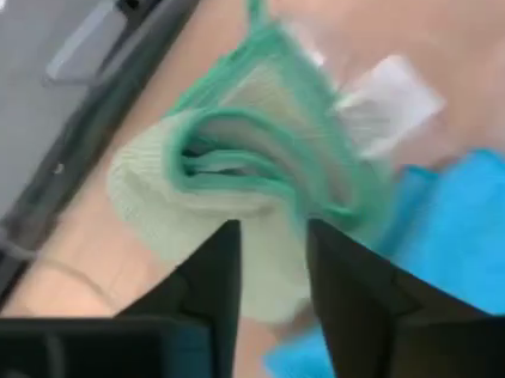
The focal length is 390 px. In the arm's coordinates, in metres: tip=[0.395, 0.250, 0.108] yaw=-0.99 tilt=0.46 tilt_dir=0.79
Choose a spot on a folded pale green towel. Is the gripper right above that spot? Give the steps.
Folded pale green towel: pixel (237, 181)
Going straight down, the gripper lands at: (278, 226)
Gap right in the picture ≈ -0.012 m
Gap up in the picture ≈ 0.018 m
Picture right, in the arm's axes = (cos(yaw), sin(yaw)) = (cos(-0.99), sin(-0.99)) = (0.549, -0.836)
Picture up, in the arm's axes = (-sin(yaw), cos(yaw)) = (0.836, 0.549)
Move = gap right × picture right + gap up × picture up = -0.012 × (0.549, -0.836) + 0.018 × (0.836, 0.549) = (0.008, 0.020) m
Goal = tip + move = (0.395, 0.250) + (0.008, 0.020) = (0.403, 0.270) m
Length of the move = √(0.008² + 0.020²) = 0.022 m
Lined up (within 0.02 m)? 0.022 ≥ 0.02, so no
